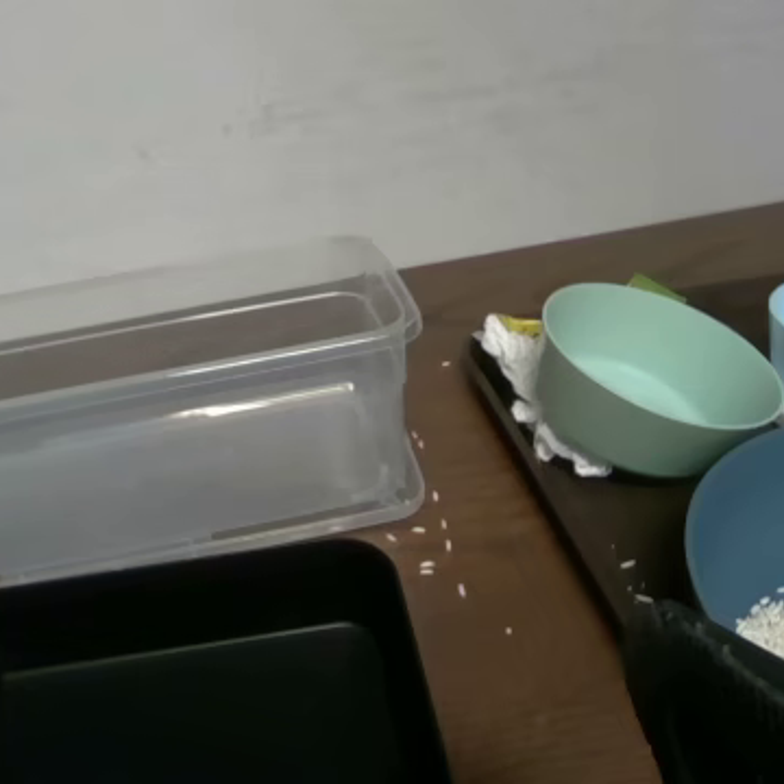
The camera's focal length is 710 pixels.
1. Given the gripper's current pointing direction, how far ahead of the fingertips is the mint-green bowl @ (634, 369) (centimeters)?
About 29.4 cm.
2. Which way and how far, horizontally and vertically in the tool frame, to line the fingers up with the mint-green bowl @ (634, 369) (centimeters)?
Right 18.4 cm, then down 9.1 cm.
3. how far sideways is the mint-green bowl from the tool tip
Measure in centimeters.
Right 18.4 cm.
